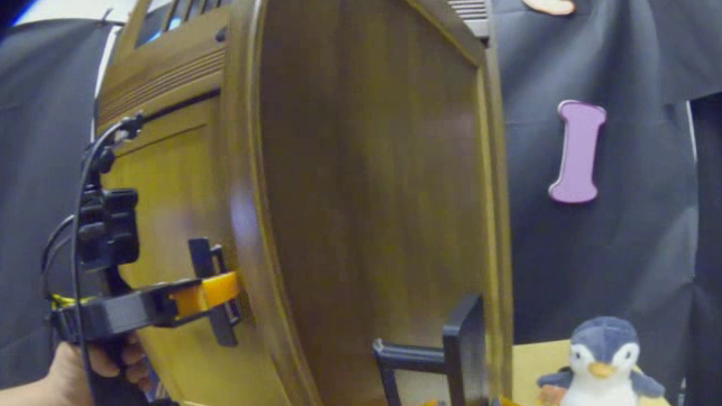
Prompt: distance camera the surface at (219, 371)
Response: 42.2 centimeters

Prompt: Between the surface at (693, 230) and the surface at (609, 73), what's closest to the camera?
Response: the surface at (693, 230)

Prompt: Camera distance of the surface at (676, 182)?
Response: 68.4 centimeters

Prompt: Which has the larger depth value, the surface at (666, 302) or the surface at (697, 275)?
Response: the surface at (666, 302)

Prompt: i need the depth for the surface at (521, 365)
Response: 63.5 centimeters

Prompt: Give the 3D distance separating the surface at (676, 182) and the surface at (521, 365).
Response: 69.6 centimeters

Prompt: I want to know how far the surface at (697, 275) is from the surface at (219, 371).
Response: 106.5 centimeters

